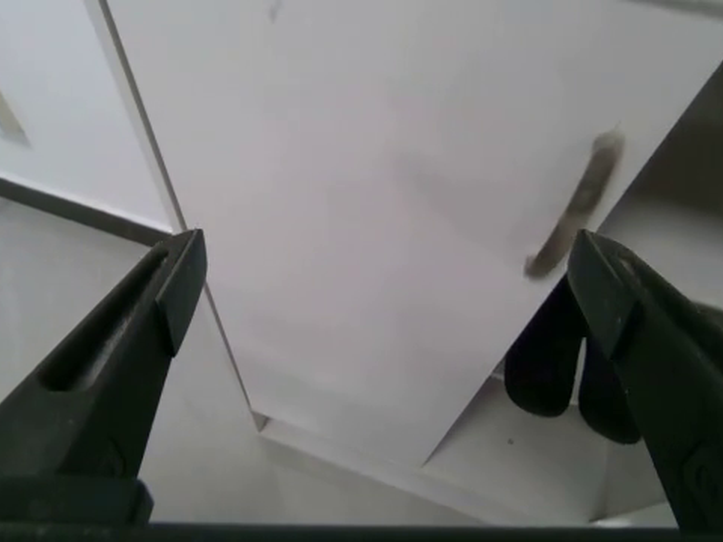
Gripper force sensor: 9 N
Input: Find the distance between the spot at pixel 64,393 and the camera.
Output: around 75 millimetres
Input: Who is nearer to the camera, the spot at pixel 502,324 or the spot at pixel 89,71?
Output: the spot at pixel 502,324
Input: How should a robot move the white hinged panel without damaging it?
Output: Swing it slowly and gently along its natural arc, without forcing it.
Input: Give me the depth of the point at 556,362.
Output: around 558 millimetres
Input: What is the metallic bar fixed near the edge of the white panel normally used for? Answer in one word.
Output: Pulling
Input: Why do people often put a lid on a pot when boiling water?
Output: A lid traps heat, so the water boils faster and uses less energy.
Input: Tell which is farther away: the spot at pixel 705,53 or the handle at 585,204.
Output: the handle at 585,204
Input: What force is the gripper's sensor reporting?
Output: The gripper's sensor is reporting a force of 9 N.
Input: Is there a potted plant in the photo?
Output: No, there isn't.
